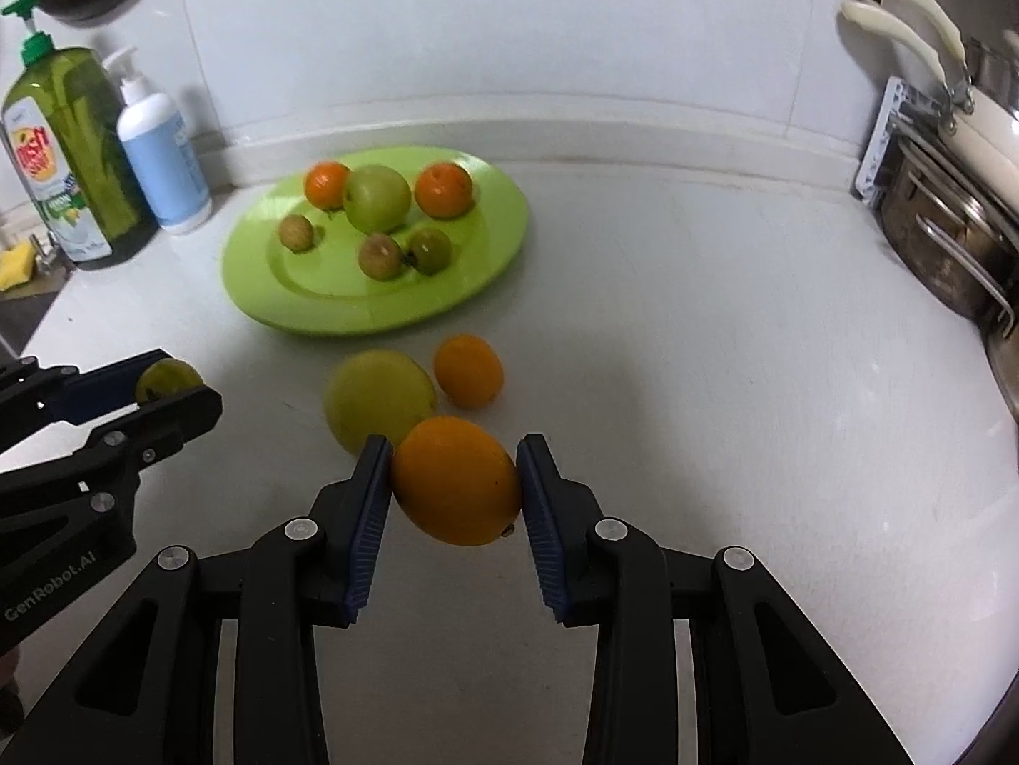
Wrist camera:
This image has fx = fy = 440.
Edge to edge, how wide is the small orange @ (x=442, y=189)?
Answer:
Approx. 4.2 centimetres
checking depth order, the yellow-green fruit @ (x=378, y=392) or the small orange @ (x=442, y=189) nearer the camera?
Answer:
The yellow-green fruit
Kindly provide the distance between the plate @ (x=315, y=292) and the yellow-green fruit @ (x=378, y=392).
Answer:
Approx. 12.7 centimetres
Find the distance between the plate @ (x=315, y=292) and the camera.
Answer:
Approx. 27.6 centimetres
